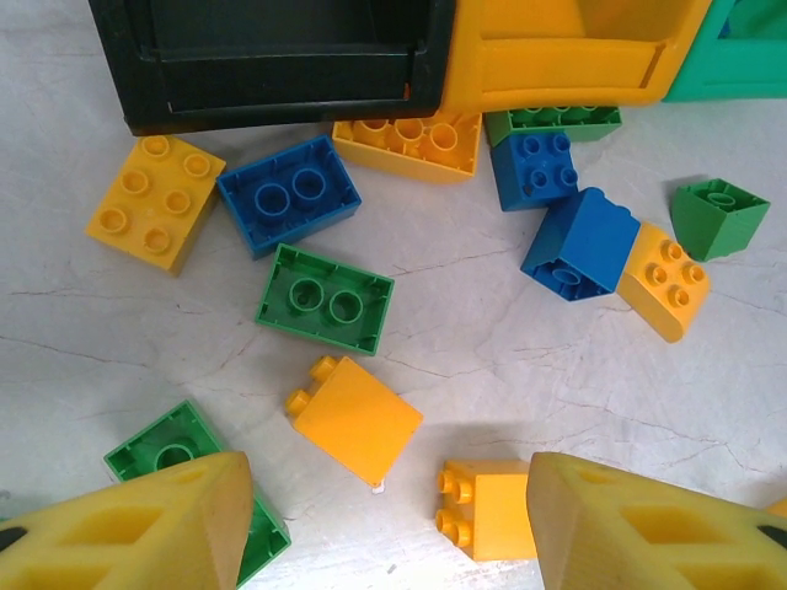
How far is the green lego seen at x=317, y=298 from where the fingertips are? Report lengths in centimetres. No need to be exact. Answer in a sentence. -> The green lego seen at x=317, y=298 lies roughly 11 centimetres from the fingertips.
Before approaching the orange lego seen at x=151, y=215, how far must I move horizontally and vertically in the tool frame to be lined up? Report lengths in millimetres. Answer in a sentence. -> To center the orange lego seen at x=151, y=215 on the tool axis, the gripper moves 87 millimetres left and 22 millimetres up.
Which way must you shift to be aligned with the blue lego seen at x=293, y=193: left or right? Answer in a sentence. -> For alignment with the blue lego seen at x=293, y=193, the direction of travel is left.
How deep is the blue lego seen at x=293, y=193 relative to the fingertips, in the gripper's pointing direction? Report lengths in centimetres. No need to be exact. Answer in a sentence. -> The along-axis distance from the fingertips to the blue lego seen at x=293, y=193 works out to 12 centimetres.
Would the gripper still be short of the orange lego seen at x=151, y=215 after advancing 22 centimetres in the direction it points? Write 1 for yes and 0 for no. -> 0
